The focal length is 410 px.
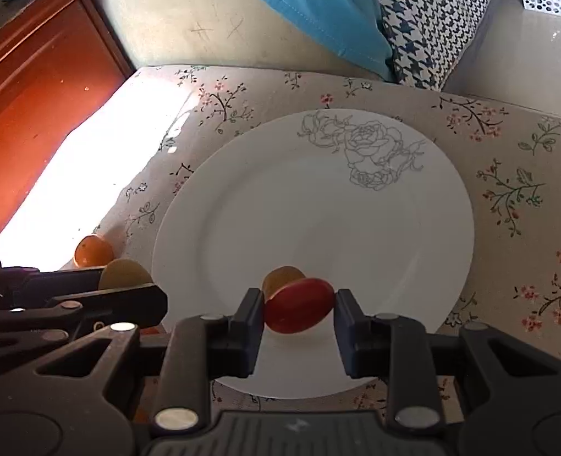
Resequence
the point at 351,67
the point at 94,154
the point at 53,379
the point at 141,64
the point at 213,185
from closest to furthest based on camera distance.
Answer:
the point at 53,379, the point at 213,185, the point at 351,67, the point at 94,154, the point at 141,64

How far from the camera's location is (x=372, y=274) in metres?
0.23

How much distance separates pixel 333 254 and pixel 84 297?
0.483 ft

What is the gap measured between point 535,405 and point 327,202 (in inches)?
8.52

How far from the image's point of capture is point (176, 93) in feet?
1.32

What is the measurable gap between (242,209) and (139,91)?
251 millimetres

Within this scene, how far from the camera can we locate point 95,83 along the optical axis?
0.44 metres

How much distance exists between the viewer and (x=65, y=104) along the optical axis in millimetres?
418

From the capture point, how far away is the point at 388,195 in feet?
0.82

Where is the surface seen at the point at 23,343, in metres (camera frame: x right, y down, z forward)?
(-0.073, 0.034, 0.096)

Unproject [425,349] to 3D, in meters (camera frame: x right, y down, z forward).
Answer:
(0.030, 0.026, 0.080)

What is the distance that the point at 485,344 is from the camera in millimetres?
77

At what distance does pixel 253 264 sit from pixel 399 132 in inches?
5.15

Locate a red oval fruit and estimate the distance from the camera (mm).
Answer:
[298,306], 133 mm

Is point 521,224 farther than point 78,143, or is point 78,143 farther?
point 78,143

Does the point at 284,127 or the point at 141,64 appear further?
the point at 141,64

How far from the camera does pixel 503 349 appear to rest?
0.247 feet

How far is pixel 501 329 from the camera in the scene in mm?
190
